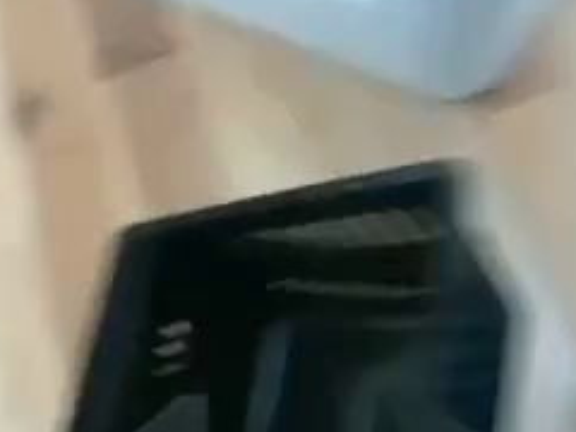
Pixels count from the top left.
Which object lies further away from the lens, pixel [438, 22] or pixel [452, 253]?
pixel [438, 22]
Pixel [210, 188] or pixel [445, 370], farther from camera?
pixel [210, 188]
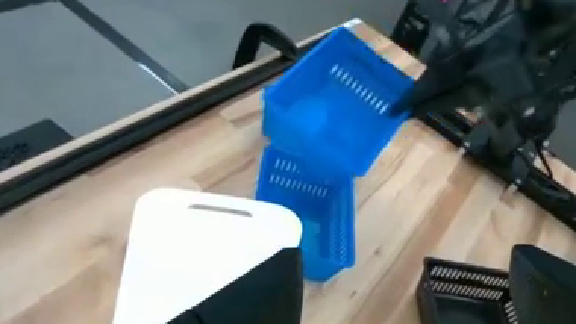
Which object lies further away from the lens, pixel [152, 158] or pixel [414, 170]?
pixel [414, 170]
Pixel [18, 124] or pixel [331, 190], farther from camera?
pixel [18, 124]
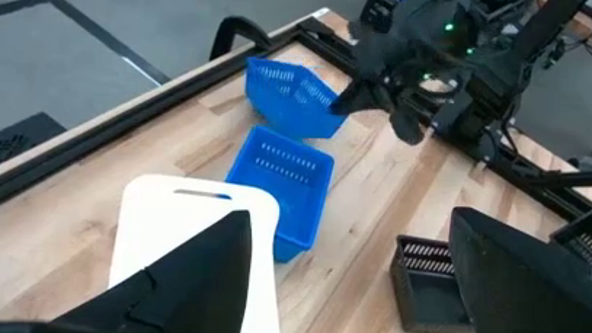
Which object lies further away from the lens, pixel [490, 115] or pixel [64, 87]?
pixel [64, 87]
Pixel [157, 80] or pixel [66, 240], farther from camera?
pixel [157, 80]
